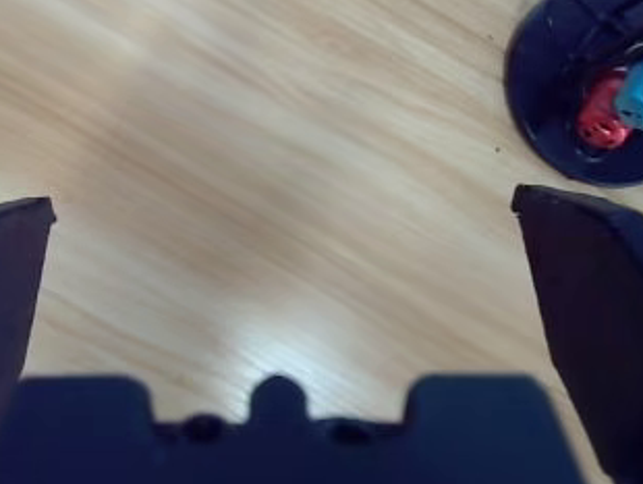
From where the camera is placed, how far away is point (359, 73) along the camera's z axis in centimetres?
31.9

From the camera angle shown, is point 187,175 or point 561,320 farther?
point 187,175

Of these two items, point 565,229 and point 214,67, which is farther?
point 214,67

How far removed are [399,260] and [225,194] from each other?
0.094 m

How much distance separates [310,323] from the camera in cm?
30.5

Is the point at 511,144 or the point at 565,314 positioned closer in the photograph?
the point at 565,314

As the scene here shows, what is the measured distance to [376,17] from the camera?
323 millimetres

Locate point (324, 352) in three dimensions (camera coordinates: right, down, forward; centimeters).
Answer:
(0.1, 5.4, 30.5)

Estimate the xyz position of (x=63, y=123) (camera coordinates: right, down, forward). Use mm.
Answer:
(-125, -58, 291)

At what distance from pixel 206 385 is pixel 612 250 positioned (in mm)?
233

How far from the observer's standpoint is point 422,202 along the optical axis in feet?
1.048

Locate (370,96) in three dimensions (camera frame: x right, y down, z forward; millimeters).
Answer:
(25, -75, 319)

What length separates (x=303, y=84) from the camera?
0.313 metres

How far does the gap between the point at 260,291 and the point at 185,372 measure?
53 mm

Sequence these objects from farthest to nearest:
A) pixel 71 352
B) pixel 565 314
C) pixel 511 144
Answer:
pixel 511 144 → pixel 71 352 → pixel 565 314

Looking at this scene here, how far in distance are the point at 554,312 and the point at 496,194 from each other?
22.5cm

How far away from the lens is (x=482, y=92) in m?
0.330

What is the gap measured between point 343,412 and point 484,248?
110mm

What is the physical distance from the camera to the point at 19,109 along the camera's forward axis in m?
0.287

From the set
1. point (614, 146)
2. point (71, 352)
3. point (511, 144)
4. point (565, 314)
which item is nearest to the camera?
point (565, 314)

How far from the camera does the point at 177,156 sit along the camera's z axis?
0.299 metres

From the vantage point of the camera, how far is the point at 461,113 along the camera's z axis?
327 millimetres

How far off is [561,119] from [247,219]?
169mm
